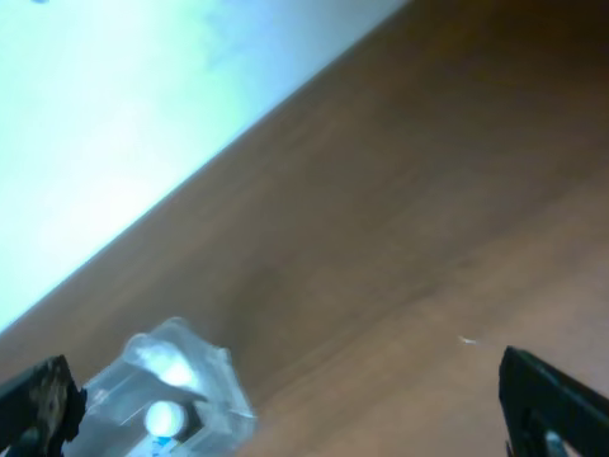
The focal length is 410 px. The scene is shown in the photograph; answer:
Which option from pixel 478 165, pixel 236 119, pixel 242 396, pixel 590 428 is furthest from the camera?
pixel 236 119

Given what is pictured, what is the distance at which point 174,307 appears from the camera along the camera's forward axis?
1.887 feet

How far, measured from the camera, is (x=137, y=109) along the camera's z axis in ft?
1.933

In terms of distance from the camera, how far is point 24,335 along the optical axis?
0.677 m

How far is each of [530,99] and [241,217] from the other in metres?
0.401

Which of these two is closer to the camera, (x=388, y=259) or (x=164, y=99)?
(x=388, y=259)

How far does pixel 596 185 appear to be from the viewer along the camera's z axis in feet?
1.434

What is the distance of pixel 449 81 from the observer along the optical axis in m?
0.580

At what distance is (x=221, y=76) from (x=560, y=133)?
1.488 feet

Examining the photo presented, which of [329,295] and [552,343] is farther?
[329,295]

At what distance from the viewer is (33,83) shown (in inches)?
19.64

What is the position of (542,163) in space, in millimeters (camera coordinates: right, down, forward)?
(258, -71, 470)

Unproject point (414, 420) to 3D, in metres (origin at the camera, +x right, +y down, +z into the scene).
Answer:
(0.101, 0.180, 0.394)

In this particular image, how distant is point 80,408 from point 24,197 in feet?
2.022

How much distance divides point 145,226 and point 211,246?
0.163 meters

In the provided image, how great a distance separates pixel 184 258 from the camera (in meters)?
0.614

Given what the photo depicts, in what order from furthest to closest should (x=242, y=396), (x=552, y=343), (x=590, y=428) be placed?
(x=242, y=396) → (x=552, y=343) → (x=590, y=428)

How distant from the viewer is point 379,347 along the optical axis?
43.9 centimetres

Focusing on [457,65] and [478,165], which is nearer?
[478,165]

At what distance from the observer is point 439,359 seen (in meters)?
0.412

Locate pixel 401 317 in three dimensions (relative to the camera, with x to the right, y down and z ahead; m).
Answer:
(0.101, 0.095, 0.445)

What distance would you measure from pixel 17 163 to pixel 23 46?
6.48 inches

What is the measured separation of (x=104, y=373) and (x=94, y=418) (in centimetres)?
8.1
